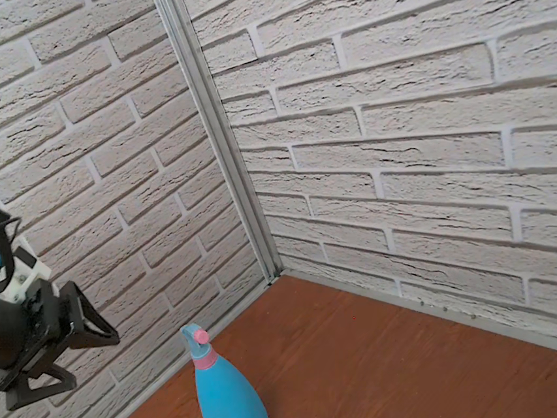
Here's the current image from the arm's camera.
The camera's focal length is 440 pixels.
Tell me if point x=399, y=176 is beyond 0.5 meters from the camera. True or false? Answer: True.
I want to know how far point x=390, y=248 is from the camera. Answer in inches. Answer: 29.8 inches, roughly.
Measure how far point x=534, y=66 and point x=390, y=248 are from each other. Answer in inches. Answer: Approximately 12.6 inches.
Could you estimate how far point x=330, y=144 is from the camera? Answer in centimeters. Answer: Estimated at 72.6 centimeters.
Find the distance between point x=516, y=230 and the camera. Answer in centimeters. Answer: That's 60.4 centimeters.
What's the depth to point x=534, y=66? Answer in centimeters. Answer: Depth: 50.6 centimeters.
